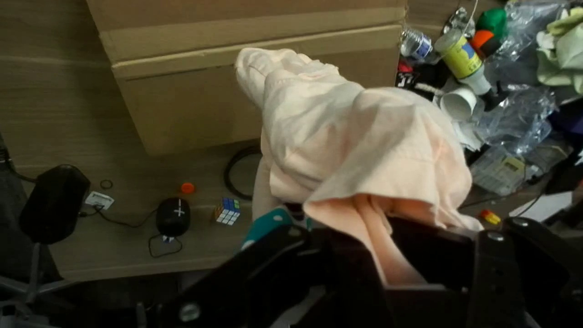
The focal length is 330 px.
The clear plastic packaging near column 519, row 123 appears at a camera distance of 948 millimetres.
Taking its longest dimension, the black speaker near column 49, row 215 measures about 199 millimetres.
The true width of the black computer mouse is 95 millimetres.
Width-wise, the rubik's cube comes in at 79 millimetres.
